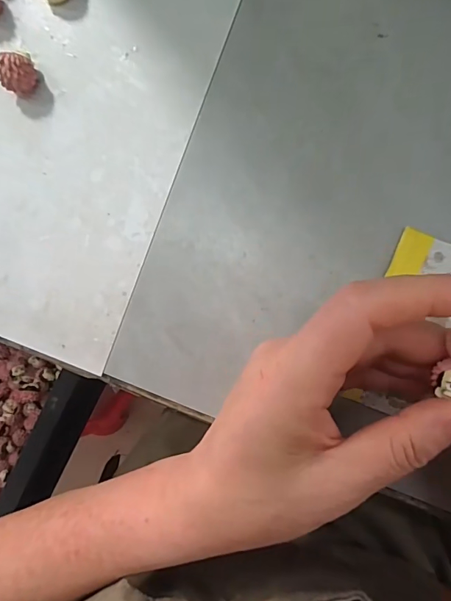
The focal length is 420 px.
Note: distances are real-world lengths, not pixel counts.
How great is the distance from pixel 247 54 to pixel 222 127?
1.59 inches

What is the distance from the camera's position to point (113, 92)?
0.782 feet

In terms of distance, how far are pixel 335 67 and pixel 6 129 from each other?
0.183 meters

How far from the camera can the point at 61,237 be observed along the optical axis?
235 millimetres

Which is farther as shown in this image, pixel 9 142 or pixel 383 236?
pixel 9 142

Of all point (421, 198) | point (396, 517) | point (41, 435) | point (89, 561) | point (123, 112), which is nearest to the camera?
point (89, 561)

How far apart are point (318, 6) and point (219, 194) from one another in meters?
0.109

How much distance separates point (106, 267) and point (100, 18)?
140mm

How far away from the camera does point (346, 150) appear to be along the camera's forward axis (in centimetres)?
22.1

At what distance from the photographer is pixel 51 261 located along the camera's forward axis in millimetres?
235

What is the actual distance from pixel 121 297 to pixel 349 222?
127 mm

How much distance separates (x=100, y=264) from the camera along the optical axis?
0.232 m

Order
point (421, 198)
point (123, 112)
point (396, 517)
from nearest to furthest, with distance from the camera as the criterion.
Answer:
point (421, 198) < point (123, 112) < point (396, 517)

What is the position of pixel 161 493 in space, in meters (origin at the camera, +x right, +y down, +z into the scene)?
(-0.028, 0.084, 0.180)

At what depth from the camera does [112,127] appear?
23.6 centimetres

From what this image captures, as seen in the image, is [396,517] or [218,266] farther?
[396,517]

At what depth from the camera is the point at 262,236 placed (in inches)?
8.82

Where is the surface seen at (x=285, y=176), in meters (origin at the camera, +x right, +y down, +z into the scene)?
(0.031, -0.064, 0.225)

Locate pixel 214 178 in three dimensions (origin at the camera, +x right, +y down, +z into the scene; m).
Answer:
(-0.006, -0.065, 0.228)

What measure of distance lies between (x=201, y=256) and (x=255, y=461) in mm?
113

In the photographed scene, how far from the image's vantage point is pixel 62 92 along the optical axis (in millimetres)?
241

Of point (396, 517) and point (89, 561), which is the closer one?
point (89, 561)

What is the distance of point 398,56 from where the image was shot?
22.3 cm
